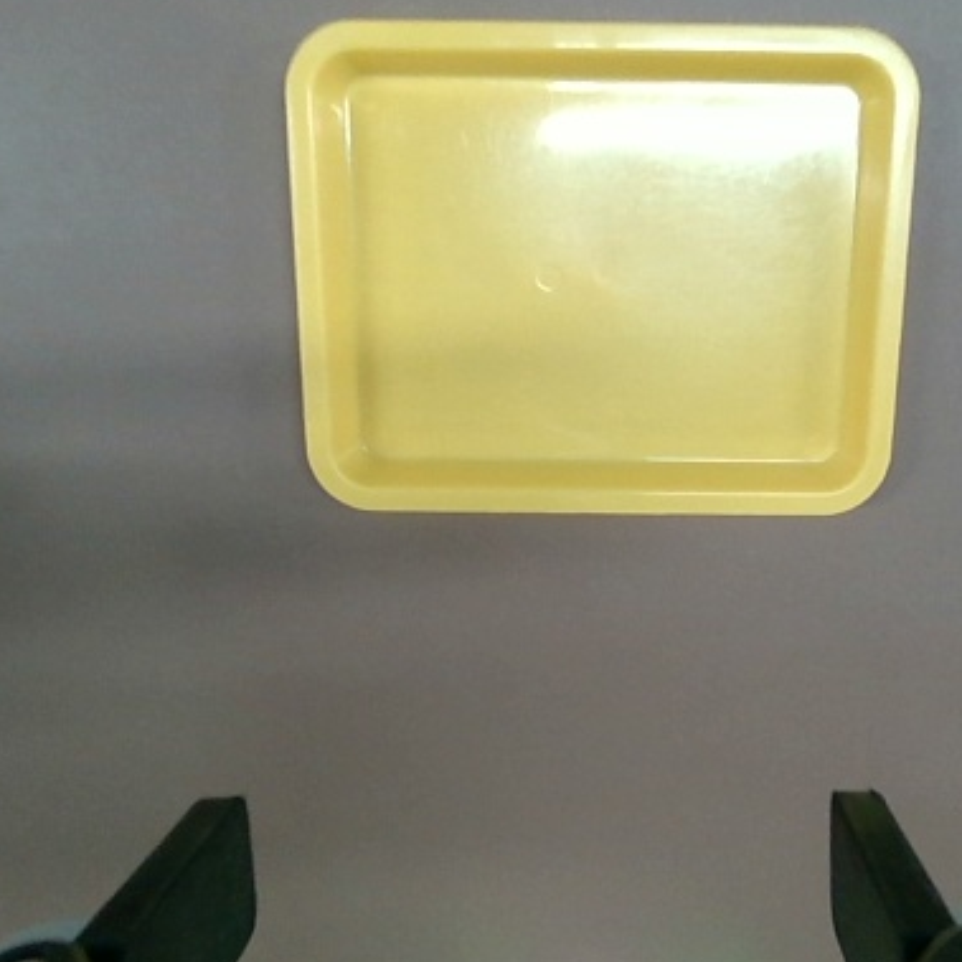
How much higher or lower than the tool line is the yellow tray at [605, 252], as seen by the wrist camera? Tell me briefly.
Around 5.0 inches up, I think.

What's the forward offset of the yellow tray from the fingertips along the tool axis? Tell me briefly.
Estimated 16.2 inches.

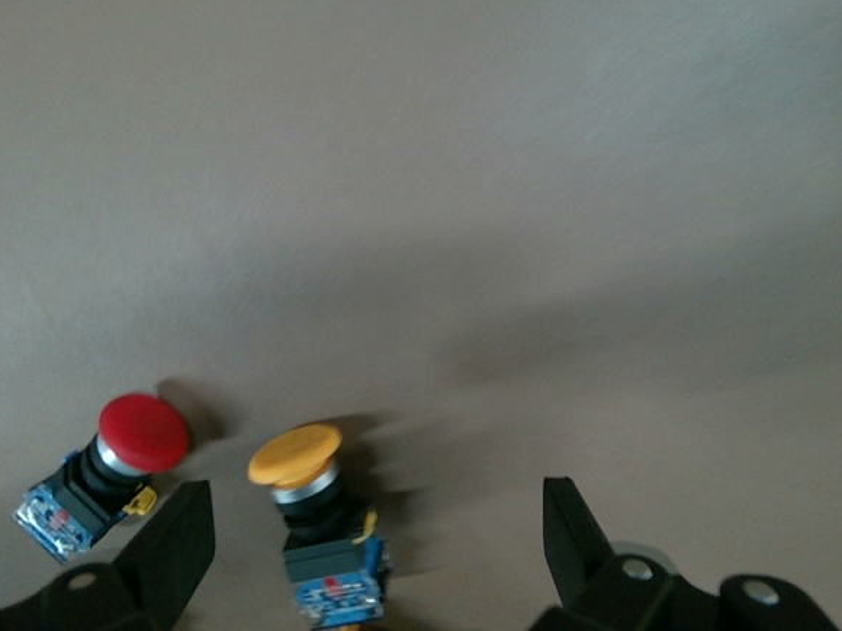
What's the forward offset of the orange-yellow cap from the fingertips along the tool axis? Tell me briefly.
Estimated 2.3 inches.

